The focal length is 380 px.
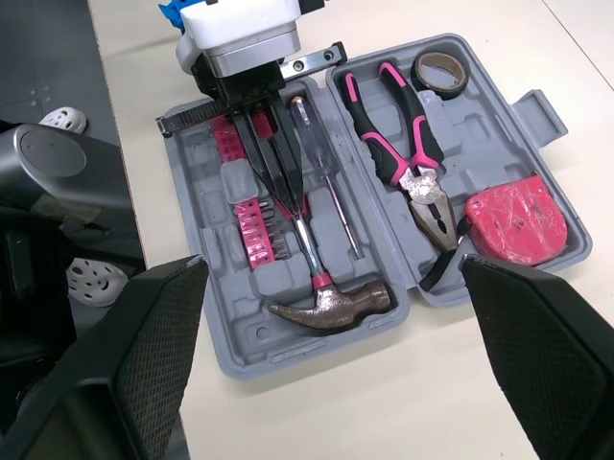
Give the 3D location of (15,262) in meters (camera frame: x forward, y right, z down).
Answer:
(0.282, -0.223, 0.022)

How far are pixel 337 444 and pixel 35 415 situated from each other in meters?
0.20

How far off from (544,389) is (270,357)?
0.547 feet

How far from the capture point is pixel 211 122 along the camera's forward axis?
0.28 m

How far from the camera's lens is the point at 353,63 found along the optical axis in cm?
28.9

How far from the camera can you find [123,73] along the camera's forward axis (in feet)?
1.00

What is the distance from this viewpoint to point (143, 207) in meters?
0.26

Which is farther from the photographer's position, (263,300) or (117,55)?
(117,55)

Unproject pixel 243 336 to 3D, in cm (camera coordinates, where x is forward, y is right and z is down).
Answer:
(22.8, -4.0, 6.3)

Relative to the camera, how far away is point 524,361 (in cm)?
7.5

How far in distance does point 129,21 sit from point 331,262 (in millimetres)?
278

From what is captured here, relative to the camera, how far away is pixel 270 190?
244mm

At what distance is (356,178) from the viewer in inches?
9.95

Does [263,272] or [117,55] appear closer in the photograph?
[263,272]

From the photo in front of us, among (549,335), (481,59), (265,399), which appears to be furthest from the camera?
(481,59)

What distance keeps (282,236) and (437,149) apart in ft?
0.41

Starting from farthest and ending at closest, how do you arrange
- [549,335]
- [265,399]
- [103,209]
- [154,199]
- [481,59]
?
[103,209] → [481,59] → [154,199] → [265,399] → [549,335]

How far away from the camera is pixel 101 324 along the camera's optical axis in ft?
0.21

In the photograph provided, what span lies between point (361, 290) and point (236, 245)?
84 mm

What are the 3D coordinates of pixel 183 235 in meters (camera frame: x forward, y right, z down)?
(0.257, -0.086, 0.002)

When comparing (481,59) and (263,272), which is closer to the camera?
(263,272)

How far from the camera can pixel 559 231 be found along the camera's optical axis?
0.779 feet

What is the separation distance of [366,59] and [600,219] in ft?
0.67
